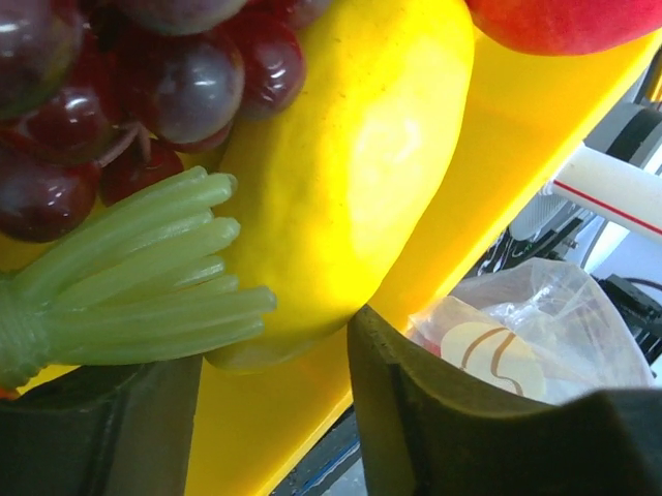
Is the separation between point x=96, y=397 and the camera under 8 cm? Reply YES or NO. YES
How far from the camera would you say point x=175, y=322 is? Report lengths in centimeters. Point x=175, y=322 sits about 8.3 cm away.
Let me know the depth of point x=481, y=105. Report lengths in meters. 0.183 m, roughly.
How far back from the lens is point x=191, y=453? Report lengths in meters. Maybe 0.143 m.
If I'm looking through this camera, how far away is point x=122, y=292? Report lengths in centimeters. Somewhere near 8.1 cm.
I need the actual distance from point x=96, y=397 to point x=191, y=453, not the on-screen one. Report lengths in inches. Around 3.7 in.
